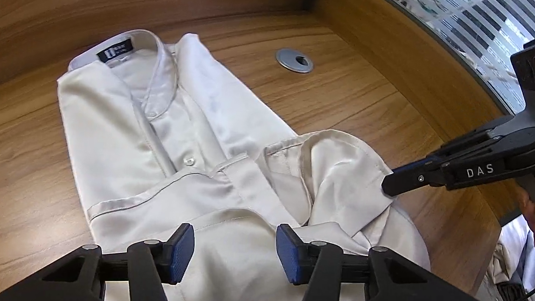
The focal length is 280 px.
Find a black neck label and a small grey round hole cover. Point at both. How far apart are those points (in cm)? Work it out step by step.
Black neck label: pixel (122, 47), depth ≈ 34.8 cm
Small grey round hole cover: pixel (292, 59), depth ≈ 41.9 cm
Difference across the image ≈ 24.6 cm
Depth difference = 41.9 - 34.8 = 7.1 cm
Straight-line distance = sqrt(difference across the image^2 + depth difference^2) = sqrt(24.6^2 + 7.1^2) = 25.6 cm
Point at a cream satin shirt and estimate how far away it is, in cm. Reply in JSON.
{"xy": [170, 141], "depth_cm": 27.8}
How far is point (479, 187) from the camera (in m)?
0.348
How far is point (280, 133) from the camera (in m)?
0.310
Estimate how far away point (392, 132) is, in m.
0.373
